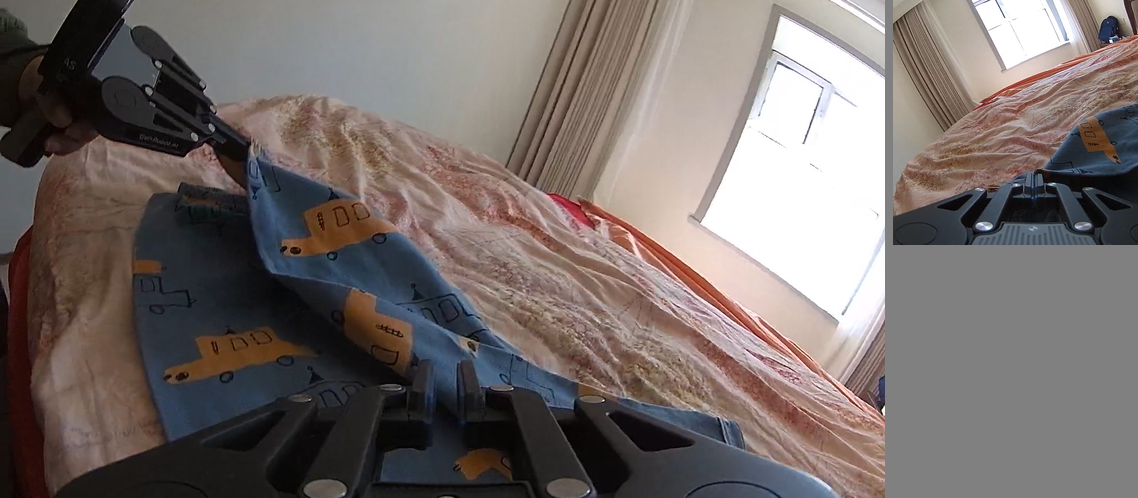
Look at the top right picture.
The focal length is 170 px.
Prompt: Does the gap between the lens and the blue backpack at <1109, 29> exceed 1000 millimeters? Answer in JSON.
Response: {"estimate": true}

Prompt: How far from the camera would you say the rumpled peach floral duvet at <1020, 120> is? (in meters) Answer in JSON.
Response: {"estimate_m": 0.528}

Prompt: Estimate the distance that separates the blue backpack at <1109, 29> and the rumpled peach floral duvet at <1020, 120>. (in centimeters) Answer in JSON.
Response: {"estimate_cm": 238.7}

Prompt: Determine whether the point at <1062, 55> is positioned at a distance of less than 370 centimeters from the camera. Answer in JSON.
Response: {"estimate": true}

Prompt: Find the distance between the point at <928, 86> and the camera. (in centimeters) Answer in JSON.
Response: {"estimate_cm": 238.2}

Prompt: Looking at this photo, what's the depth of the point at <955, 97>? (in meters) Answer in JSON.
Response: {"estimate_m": 2.493}

